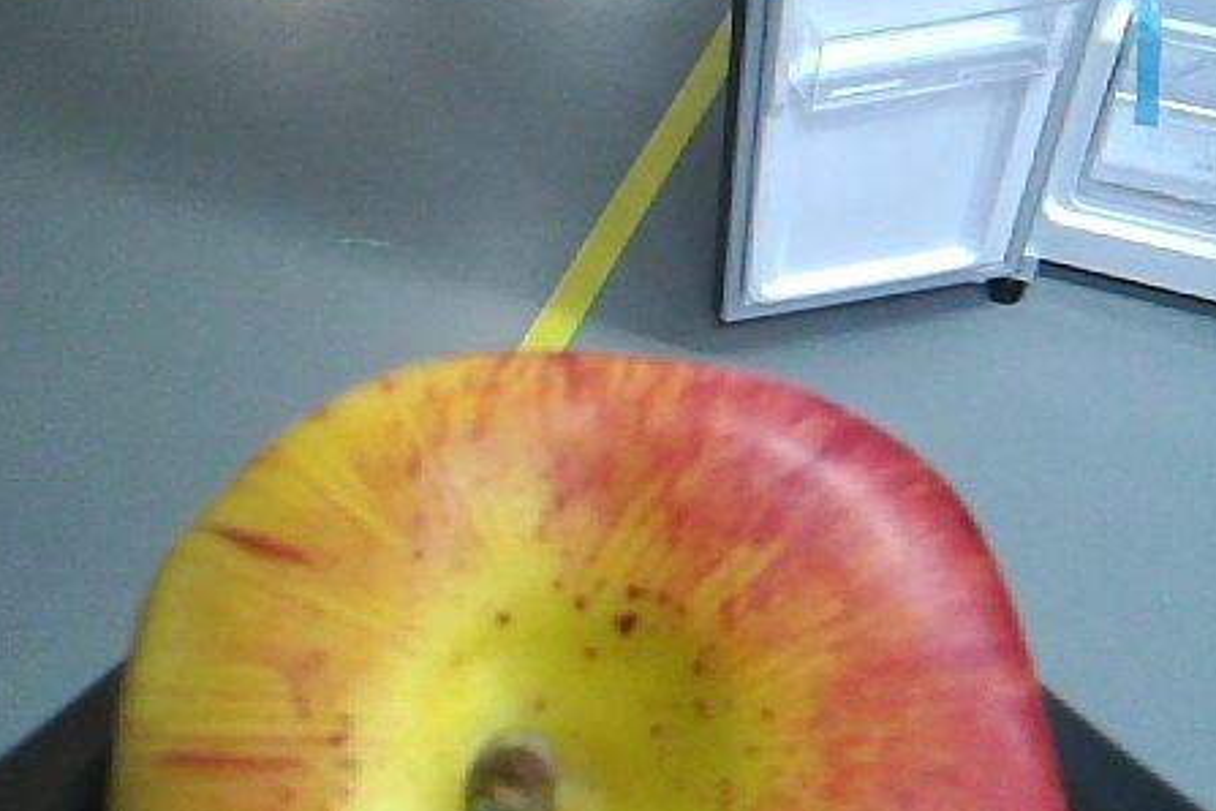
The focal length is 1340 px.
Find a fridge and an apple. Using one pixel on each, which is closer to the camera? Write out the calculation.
Fridge: pixel (1124, 31), depth ≈ 151.8 cm
Apple: pixel (588, 738), depth ≈ 8.9 cm
Depths: 8.9 < 151.8
Answer: apple
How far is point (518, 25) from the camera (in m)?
2.194
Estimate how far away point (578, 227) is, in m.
1.852
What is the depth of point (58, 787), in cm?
8.9
